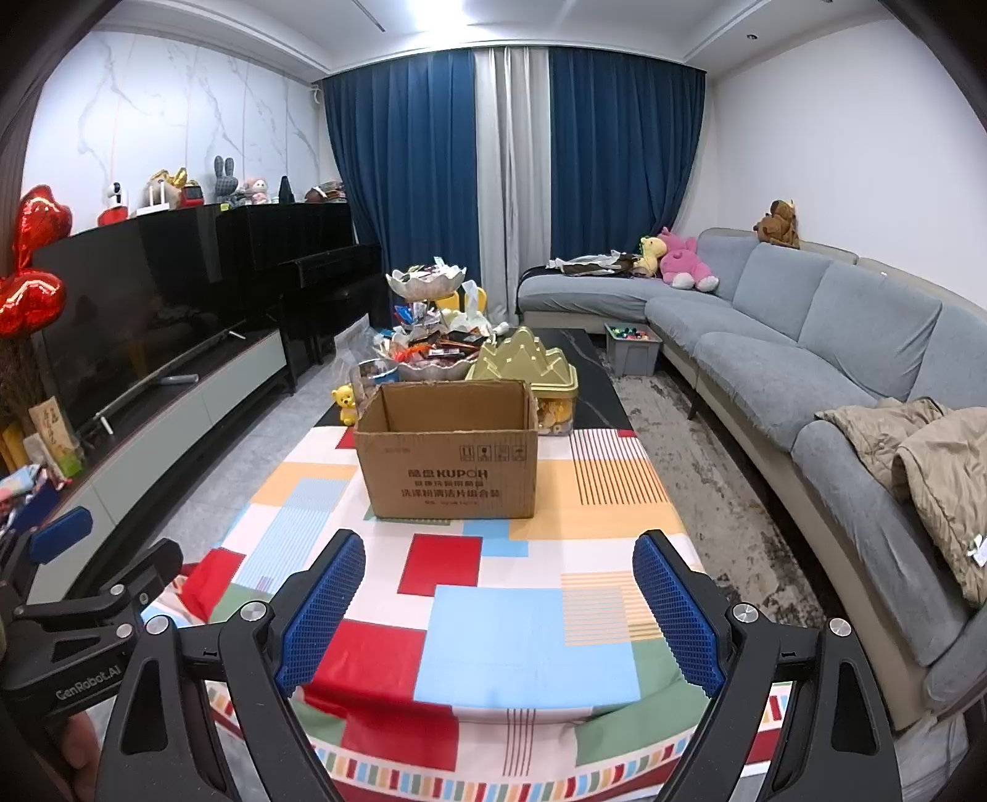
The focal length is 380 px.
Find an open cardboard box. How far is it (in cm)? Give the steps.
Location: (450, 456)
Opposite edges: (357, 452), (537, 448)
Size in the image = sqrt((537 - 357)^2 + (452 - 448)^2) = 180 px
Actual size: about 23.1 cm
Depth = focal length * actual size / size in the image = 380 * 23.1 / 180 = 48.8 cm
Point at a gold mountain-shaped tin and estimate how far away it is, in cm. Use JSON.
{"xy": [525, 364], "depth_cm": 67.7}
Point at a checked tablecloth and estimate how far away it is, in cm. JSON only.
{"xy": [493, 616], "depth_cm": 39.4}
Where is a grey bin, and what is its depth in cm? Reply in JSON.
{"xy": [633, 348], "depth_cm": 188.2}
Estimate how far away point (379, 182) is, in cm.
241.5
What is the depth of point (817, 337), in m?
1.20
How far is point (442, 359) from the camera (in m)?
0.82
